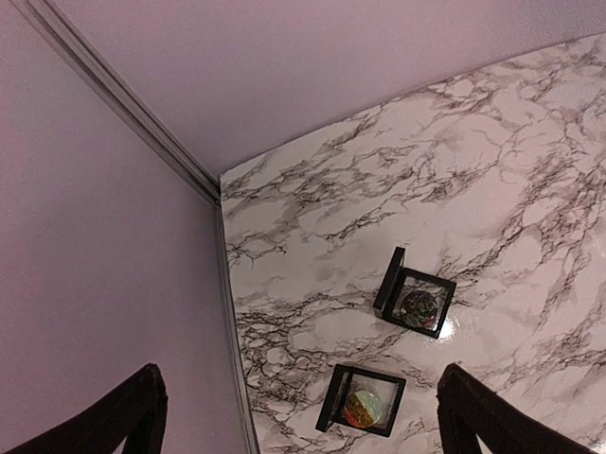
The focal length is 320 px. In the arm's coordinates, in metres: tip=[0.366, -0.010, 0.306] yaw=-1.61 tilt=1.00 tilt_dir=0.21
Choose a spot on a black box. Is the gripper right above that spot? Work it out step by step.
Black box: pixel (363, 397)
Going straight down, the gripper lands at: (388, 386)
Offset right in the picture ≈ -0.028 m
Offset up in the picture ≈ -0.010 m
Picture right, in the arm's axes = (cos(yaw), sin(yaw)) = (cos(-1.61), sin(-1.61)) = (-0.039, -0.999)
Picture up, in the arm's axes = (-sin(yaw), cos(yaw)) = (0.999, -0.039)
Move = offset right · picture right + offset up · picture up = -0.028 · (-0.039, -0.999) + (-0.010) · (0.999, -0.039) = (-0.009, 0.028) m
Target = tip + move = (0.366, -0.010) + (-0.009, 0.028) = (0.357, 0.018) m
Length of the move = √((-0.009)² + 0.028²) = 0.029 m
Lined up (within 0.02 m)? 0.029 ≥ 0.02, so no
